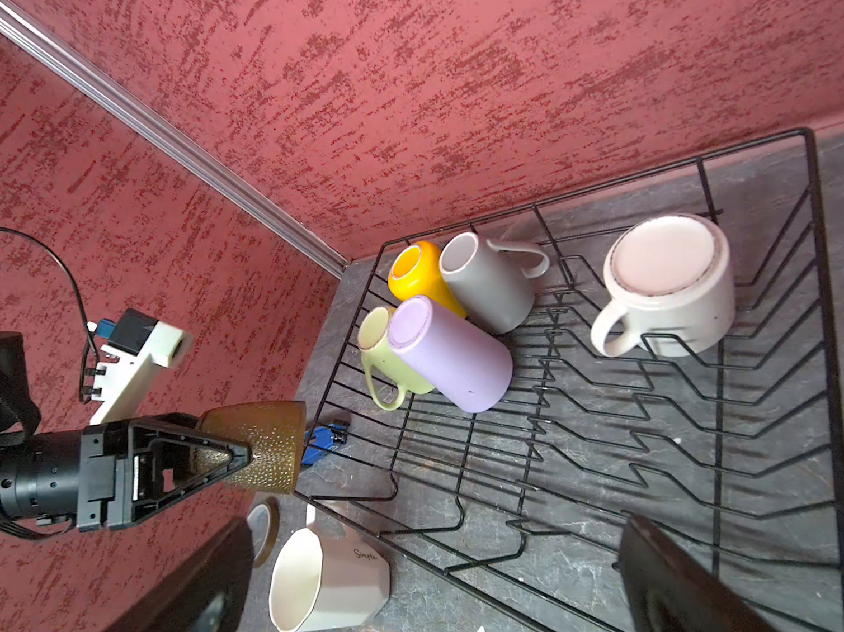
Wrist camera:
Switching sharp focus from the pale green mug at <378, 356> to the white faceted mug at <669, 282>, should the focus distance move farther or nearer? Nearer
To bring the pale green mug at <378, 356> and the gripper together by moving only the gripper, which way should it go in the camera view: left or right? Left
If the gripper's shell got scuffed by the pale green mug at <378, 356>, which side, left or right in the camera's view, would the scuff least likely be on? Right
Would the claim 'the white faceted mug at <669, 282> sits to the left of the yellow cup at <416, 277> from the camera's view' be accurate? No
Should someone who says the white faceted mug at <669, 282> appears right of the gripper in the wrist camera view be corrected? No
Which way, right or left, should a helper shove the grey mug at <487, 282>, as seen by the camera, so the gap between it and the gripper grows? Right
